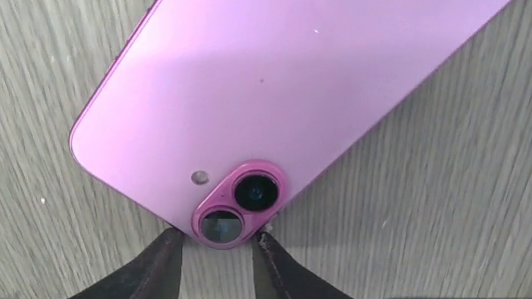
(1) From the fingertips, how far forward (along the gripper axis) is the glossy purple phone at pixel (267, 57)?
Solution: 0.011 m
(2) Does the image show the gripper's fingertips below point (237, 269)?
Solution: no
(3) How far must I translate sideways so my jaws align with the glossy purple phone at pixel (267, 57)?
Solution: 0.014 m right
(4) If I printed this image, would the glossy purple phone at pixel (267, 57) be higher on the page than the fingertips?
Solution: yes
